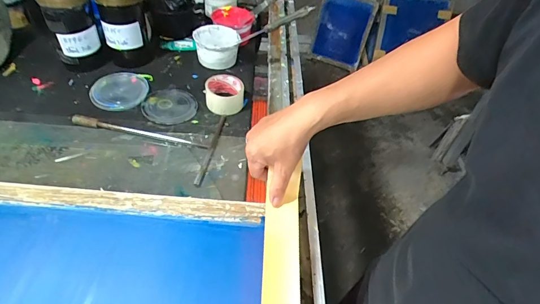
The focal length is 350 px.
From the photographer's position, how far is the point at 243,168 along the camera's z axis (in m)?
0.680

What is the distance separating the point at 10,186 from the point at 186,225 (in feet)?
0.893

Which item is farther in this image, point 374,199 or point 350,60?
point 350,60

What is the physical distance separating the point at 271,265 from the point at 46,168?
0.436 m

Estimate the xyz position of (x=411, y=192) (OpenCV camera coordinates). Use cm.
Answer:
(70.3, 20.3, 174.9)

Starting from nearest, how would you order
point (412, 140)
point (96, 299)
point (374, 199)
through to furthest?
point (96, 299) → point (374, 199) → point (412, 140)

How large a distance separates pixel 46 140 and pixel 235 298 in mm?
492

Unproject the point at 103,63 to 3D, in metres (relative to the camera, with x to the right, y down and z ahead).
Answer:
(-0.397, -0.212, 0.838)

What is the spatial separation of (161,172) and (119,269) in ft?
0.742

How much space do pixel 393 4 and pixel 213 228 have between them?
221.1 cm

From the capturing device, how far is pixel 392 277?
0.345 m

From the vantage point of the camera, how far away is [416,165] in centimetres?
190.3

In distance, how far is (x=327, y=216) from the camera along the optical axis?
161.4 centimetres

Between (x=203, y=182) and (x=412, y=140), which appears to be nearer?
(x=203, y=182)

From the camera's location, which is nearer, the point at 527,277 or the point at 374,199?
the point at 527,277

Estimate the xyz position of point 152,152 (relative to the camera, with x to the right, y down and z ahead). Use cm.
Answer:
(-22.6, 0.1, 68.0)

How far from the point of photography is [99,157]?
655 mm

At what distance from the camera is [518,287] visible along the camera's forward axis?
21.6 centimetres

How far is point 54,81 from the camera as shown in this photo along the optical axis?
790 millimetres

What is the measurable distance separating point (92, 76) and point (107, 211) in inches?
18.07

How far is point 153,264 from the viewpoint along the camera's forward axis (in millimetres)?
472

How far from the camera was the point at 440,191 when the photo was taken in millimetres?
1817

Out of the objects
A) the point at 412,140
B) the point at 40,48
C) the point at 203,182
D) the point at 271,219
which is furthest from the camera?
the point at 412,140
